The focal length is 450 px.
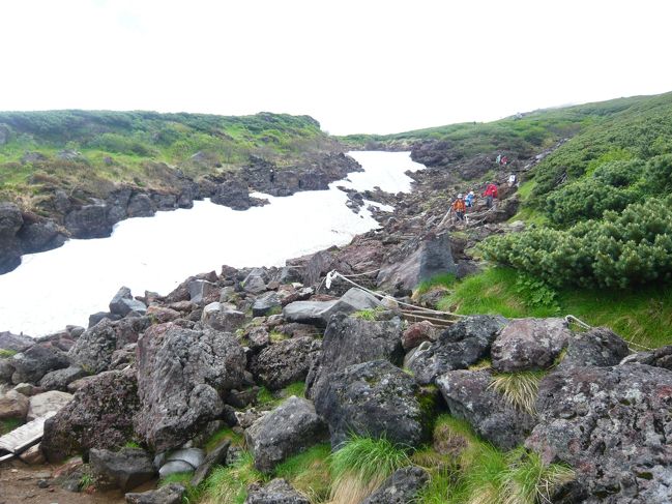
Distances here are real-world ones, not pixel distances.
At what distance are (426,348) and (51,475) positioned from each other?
682cm

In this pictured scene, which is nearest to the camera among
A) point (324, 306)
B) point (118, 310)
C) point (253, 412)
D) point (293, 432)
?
point (293, 432)

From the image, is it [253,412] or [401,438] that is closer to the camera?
[401,438]

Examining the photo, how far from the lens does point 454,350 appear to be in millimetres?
6166

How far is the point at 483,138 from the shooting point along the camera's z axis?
3025 inches

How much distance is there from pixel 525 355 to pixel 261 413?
15.1ft

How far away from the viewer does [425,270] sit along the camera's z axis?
1177cm

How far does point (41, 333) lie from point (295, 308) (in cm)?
1400

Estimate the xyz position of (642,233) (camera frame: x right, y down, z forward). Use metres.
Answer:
(4.54, -0.28, 6.73)

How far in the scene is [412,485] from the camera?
457cm

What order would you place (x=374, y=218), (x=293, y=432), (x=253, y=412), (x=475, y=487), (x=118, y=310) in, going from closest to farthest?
(x=475, y=487) < (x=293, y=432) < (x=253, y=412) < (x=118, y=310) < (x=374, y=218)

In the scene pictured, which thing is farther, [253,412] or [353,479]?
[253,412]

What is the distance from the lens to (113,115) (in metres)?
62.3

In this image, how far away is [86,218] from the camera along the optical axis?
29973 millimetres

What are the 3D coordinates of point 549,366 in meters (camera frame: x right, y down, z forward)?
(2.49, 1.34, 5.30)

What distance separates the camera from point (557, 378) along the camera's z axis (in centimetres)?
447

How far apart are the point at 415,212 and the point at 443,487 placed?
35.7 m

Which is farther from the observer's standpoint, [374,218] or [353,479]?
[374,218]

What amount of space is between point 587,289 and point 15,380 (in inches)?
526

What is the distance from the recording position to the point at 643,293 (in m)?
6.46

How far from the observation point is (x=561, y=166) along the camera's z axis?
78.8 feet

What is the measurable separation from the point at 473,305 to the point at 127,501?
21.9 ft

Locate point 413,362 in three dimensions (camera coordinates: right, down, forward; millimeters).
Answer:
(1132, 1614, 6620)
